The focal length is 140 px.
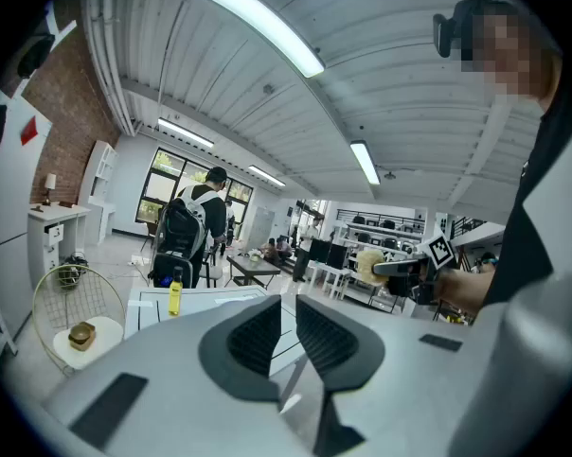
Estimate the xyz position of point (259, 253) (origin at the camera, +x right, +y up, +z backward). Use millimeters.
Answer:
(-429, -393, -2227)

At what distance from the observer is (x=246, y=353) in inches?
2.58

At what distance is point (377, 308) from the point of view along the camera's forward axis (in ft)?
8.828

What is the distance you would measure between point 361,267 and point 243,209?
16.746 ft

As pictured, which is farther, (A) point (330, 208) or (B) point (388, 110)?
(A) point (330, 208)

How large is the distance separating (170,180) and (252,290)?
4361 millimetres

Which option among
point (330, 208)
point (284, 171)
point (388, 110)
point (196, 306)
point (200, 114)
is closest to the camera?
point (196, 306)

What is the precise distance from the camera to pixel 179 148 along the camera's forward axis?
312.3cm

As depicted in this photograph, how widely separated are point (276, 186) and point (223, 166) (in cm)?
191.0

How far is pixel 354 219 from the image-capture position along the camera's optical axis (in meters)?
3.543

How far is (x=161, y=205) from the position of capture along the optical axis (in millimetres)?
3249

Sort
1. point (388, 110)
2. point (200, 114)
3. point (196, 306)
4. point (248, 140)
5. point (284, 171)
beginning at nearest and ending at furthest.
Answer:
point (196, 306)
point (388, 110)
point (200, 114)
point (248, 140)
point (284, 171)

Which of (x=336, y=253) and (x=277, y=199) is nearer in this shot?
(x=336, y=253)

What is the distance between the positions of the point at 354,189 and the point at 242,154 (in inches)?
128.12

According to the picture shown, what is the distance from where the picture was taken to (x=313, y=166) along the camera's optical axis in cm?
325.6

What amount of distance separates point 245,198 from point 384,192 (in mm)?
4475

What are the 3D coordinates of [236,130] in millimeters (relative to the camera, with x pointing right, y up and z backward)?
(-1002, 1982, -2446)

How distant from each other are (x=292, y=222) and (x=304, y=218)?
45.2cm

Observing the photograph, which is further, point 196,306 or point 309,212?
point 309,212

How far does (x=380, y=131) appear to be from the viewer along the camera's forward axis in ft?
5.093

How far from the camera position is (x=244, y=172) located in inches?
183.75

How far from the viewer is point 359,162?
6.339 feet

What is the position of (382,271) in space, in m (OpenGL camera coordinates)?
(0.214, -0.096, -0.276)
